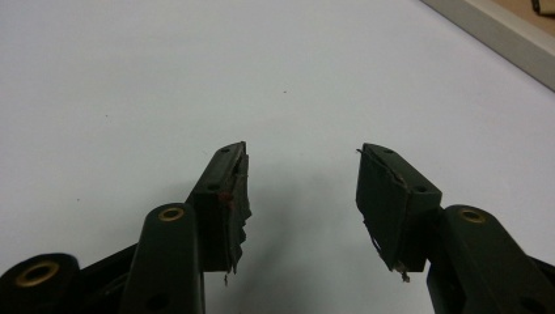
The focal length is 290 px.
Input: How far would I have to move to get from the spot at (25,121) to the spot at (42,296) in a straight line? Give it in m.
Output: 0.155 metres
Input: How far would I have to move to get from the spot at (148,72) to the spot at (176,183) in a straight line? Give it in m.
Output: 0.088 metres
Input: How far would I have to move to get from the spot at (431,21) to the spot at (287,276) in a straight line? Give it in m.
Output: 0.251 metres
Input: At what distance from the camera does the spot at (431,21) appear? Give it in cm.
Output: 25.0 centimetres
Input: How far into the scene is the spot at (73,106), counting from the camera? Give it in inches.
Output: 6.6 inches
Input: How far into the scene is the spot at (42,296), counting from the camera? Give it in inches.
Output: 2.0 inches
